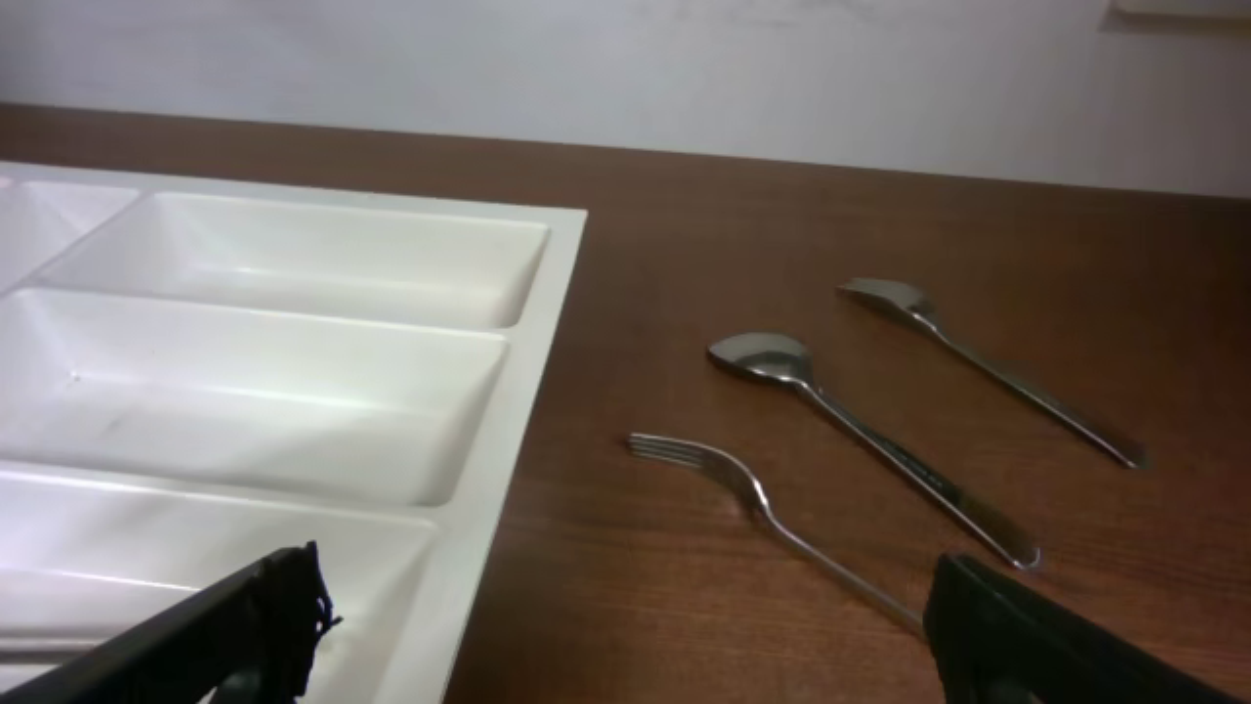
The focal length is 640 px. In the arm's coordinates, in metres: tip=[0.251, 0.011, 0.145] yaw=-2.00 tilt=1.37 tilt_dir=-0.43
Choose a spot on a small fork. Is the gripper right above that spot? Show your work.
Small fork: pixel (718, 466)
Spot straight below the gripper: below the image
Error right in the image ~ 0.044 m
Error up in the image ~ 0.156 m
Image right, in the arm's axes = (cos(yaw), sin(yaw)) = (cos(-2.00), sin(-2.00)) = (-0.416, -0.909)
Image up, in the arm's axes = (-sin(yaw), cos(yaw)) = (0.909, -0.416)
Move = error right * image right + error up * image up = 0.044 * (-0.416, -0.909) + 0.156 * (0.909, -0.416) = (0.124, -0.105) m
New position = tip + move = (0.251, 0.011) + (0.124, -0.105) = (0.375, -0.094) m
Distance to move = sqrt(0.124**2 + (-0.105)**2) = 0.162 m
Lined up (within 0.02 m)? 0.162 >= 0.02, so no
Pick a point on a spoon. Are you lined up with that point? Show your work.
Spoon: pixel (763, 354)
Spot straight below the gripper: below the image
Error right in the image ~ 0.077 m
Error up in the image ~ 0.229 m
Image right, in the arm's axes = (cos(yaw), sin(yaw)) = (cos(-2.00), sin(-2.00)) = (-0.416, -0.909)
Image up, in the arm's axes = (-sin(yaw), cos(yaw)) = (0.909, -0.416)
Move = error right * image right + error up * image up = 0.077 * (-0.416, -0.909) + 0.229 * (0.909, -0.416) = (0.176, -0.165) m
New position = tip + move = (0.251, 0.011) + (0.176, -0.165) = (0.427, -0.154) m
Distance to move = sqrt(0.176**2 + (-0.165)**2) = 0.241 m
Lined up (within 0.02 m)? 0.241 >= 0.02, so no
